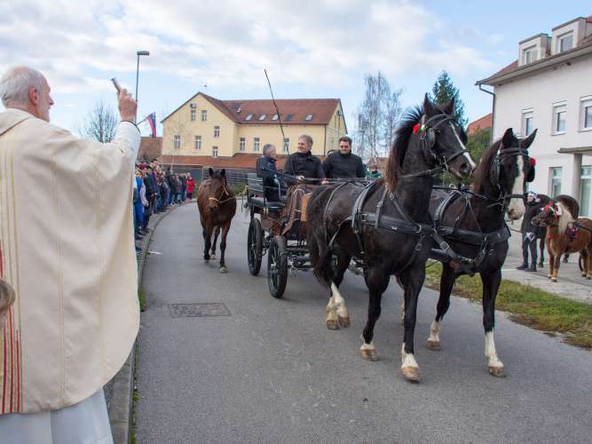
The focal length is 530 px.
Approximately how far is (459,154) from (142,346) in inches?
144

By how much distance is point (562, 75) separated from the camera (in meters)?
24.8

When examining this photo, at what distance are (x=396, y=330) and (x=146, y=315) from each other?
3154 millimetres

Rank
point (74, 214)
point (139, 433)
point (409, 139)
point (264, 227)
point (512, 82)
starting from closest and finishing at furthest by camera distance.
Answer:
point (74, 214) → point (139, 433) → point (409, 139) → point (264, 227) → point (512, 82)

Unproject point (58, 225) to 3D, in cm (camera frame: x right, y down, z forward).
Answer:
(-89, 1, 201)

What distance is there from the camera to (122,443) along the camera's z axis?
3.34 m

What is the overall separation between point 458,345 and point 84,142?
16.3ft

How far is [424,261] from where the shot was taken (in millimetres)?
4971

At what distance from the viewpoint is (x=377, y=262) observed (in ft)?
16.7

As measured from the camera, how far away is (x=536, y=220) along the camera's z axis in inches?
430

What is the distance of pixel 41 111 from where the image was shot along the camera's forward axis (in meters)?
2.15

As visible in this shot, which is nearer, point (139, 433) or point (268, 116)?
point (139, 433)

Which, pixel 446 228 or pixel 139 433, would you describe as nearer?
pixel 139 433

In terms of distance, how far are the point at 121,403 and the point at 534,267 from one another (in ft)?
35.1

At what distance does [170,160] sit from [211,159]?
17.0ft

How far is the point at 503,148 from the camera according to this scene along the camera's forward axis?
5071mm

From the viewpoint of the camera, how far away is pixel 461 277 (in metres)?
10.4

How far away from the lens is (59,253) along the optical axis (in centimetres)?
200

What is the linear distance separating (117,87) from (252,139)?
6528cm

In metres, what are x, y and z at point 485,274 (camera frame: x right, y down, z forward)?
(1.90, 0.53, 5.31)

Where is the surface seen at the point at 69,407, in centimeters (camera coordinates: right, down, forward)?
(-86, 70, 203)

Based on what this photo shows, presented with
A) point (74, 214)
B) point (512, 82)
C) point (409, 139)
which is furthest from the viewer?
point (512, 82)

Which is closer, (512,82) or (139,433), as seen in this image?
(139,433)
